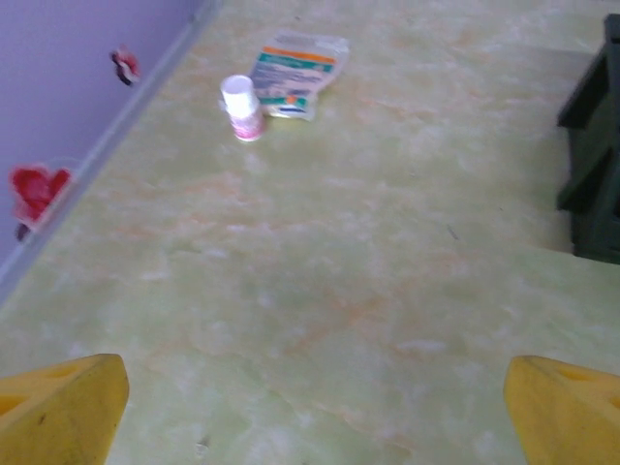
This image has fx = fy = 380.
Prompt: Is the small white plastic bottle too wide to fit between gripper fingers opened all the way to 60 mm? Return a boolean.
Response: false

Prompt: Using the wrist camera's axes, express the position of the flat printed sachet at (295,73) relative to the small white plastic bottle at (240,107) as left/right, up/down and forward/back distances. Use mm.
Response: right: 43 mm, then up: 56 mm, then forward: 67 mm

